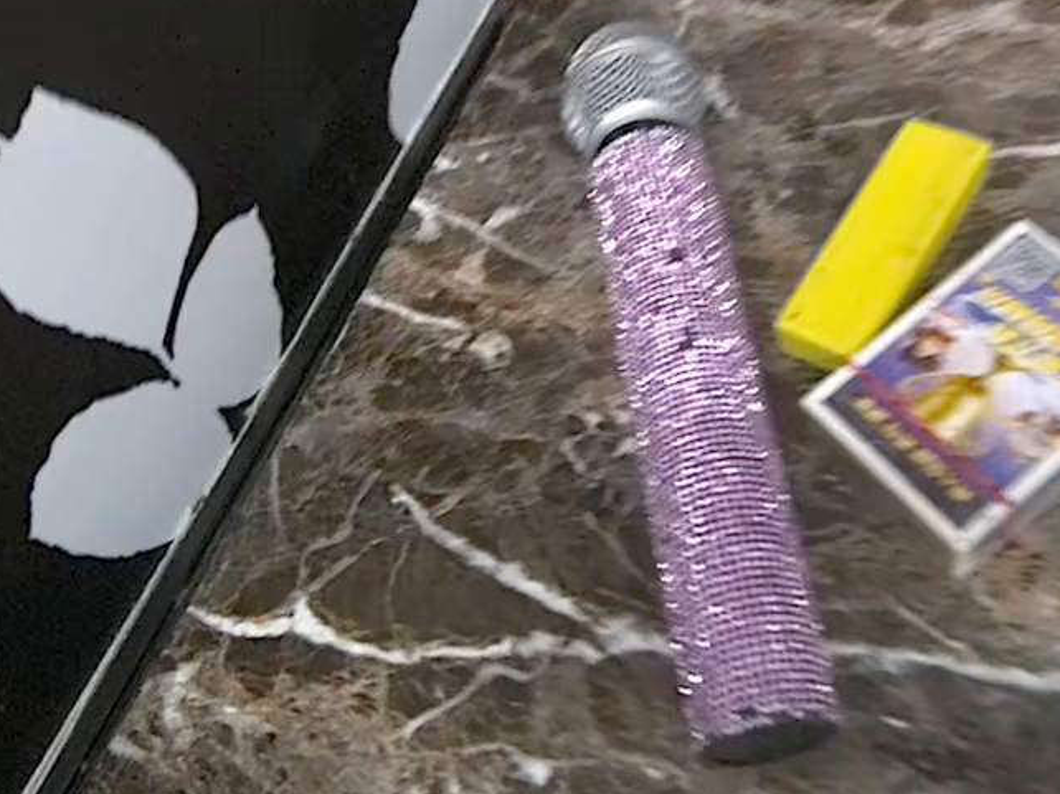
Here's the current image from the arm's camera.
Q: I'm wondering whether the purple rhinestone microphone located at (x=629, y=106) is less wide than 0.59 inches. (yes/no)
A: no
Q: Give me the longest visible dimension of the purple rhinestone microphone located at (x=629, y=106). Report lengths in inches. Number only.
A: 8.9
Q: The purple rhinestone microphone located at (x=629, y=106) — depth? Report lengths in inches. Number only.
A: 14.5
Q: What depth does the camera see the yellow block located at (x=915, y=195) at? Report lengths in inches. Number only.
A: 14.0
